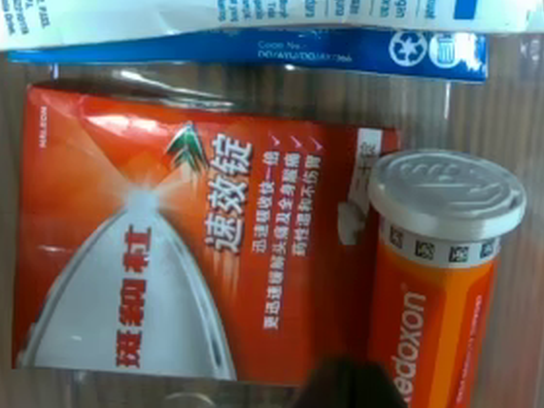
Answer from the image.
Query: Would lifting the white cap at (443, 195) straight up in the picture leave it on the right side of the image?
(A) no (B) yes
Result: B
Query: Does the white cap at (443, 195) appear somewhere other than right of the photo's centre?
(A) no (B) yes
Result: A
